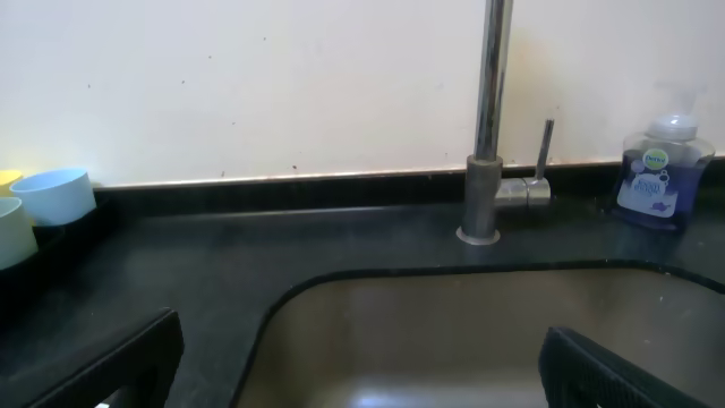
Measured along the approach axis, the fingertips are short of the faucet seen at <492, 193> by 257 mm.
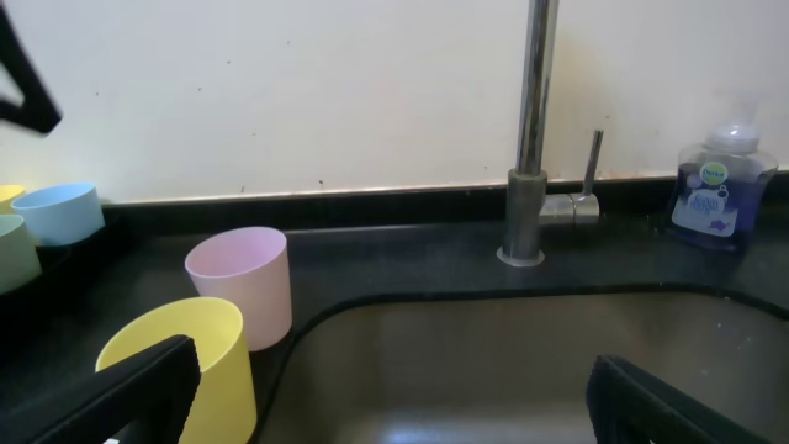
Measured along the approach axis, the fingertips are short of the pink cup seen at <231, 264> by 203 mm.
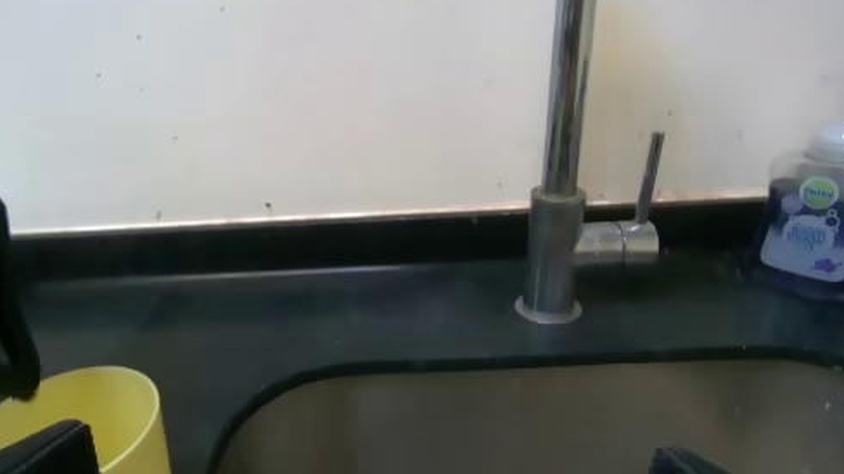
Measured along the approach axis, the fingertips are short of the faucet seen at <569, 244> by 256 mm.
